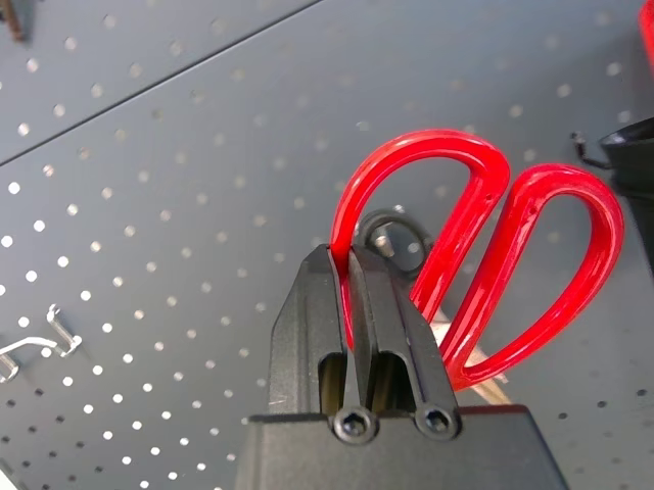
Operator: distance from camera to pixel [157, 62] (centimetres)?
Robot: about 22.2 centimetres
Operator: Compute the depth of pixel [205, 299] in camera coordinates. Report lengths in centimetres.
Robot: about 25.8 centimetres
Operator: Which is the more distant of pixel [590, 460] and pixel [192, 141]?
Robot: pixel [590, 460]
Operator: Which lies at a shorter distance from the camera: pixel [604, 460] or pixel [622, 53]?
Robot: pixel [622, 53]
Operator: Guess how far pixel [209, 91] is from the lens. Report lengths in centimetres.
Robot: about 22.4 centimetres
